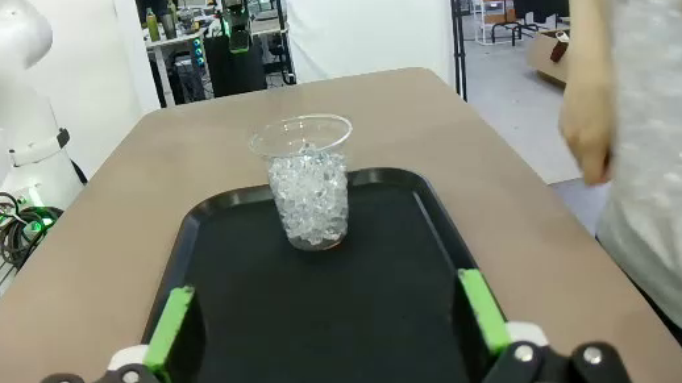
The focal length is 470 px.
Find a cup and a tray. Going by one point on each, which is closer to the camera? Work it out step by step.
Cup: pixel (308, 198), depth ≈ 40.1 cm
Tray: pixel (332, 342), depth ≈ 32.2 cm
Comparison: 32.2 < 40.1
Answer: tray
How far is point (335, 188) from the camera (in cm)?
40.6
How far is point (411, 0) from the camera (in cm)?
244.4
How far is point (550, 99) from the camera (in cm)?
299.1
